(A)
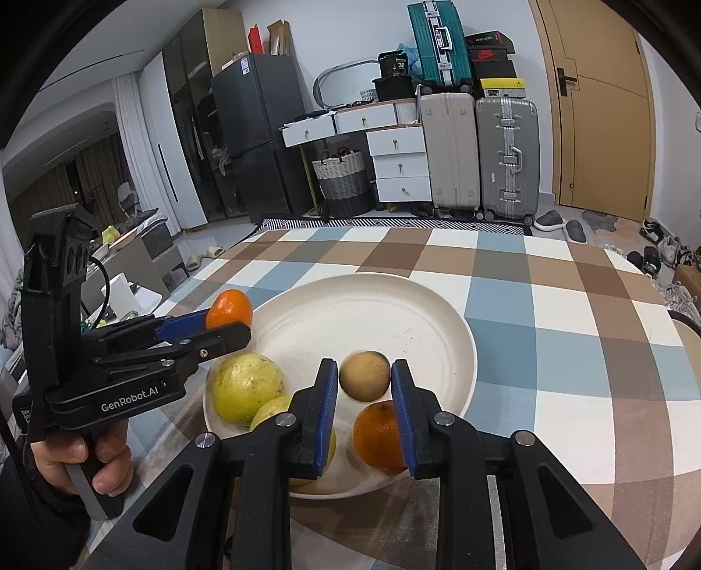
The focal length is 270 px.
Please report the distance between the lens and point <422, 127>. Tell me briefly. About 1.21 m.
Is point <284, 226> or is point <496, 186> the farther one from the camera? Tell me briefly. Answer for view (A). Point <284, 226> is deeper.
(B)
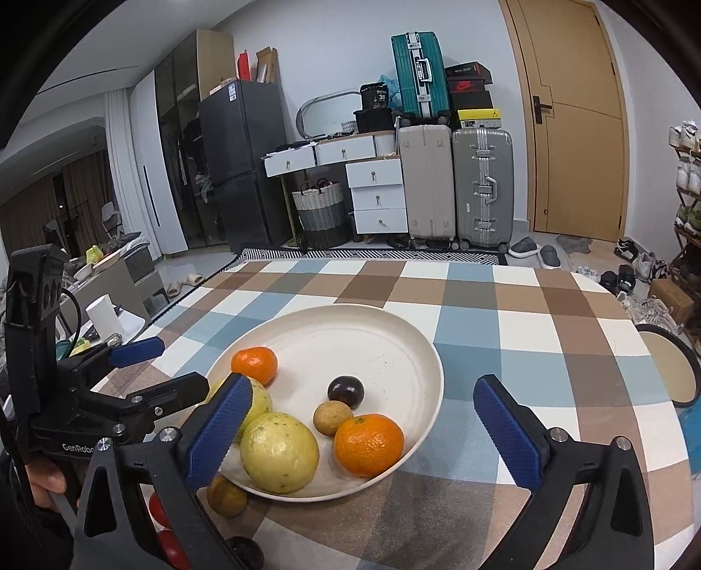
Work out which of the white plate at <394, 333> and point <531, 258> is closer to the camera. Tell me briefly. The white plate at <394, 333> sits closer.
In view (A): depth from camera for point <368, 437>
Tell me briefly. 0.12 m.
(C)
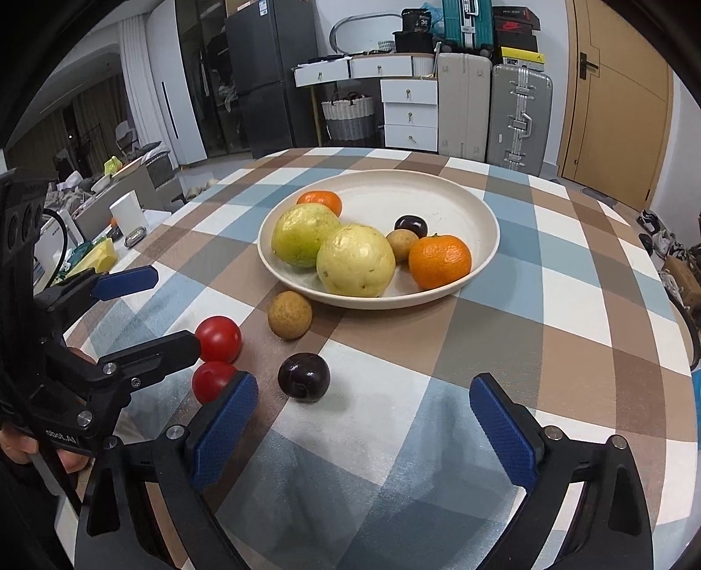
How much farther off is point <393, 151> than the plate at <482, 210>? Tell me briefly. 0.19 m.
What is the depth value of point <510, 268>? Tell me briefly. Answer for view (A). The camera is 0.26 m from point <510, 268>.
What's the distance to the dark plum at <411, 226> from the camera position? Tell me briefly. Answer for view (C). Around 0.20 m.
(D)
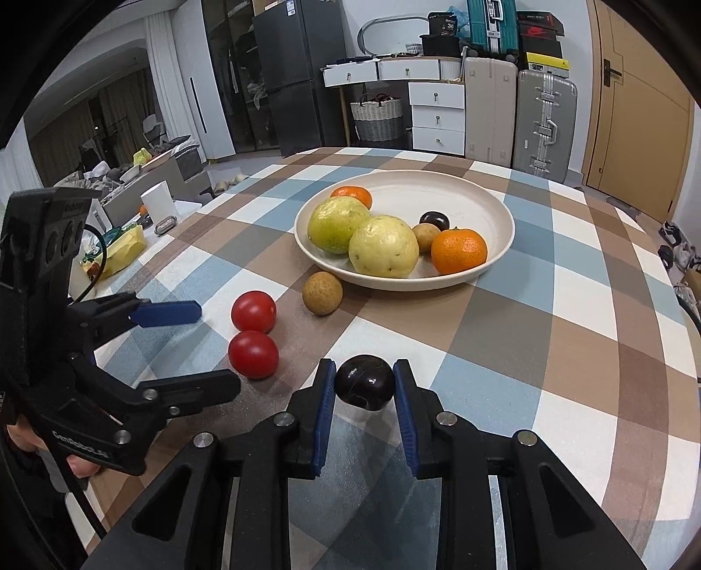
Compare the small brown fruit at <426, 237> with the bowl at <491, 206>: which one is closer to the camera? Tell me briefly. The closer one is the small brown fruit.
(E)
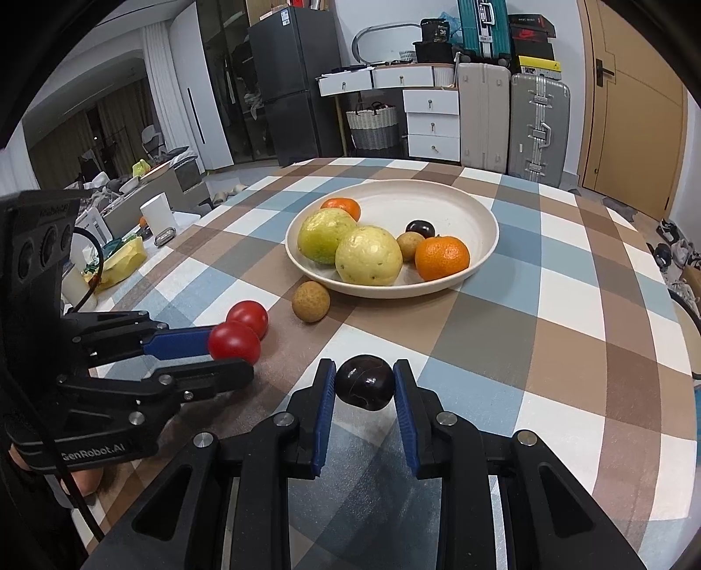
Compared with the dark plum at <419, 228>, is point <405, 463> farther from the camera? No
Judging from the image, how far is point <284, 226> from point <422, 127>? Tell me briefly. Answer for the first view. My estimate is 1.14 m.
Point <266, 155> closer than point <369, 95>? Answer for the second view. No
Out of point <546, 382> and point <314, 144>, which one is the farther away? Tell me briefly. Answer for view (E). Point <314, 144> is further.
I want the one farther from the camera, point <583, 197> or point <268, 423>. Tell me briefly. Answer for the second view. Point <583, 197>, by depth.
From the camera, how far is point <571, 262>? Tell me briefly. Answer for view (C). Somewhere near 0.19 m.
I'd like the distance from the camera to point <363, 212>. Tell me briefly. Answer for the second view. About 1.61 m from the camera.
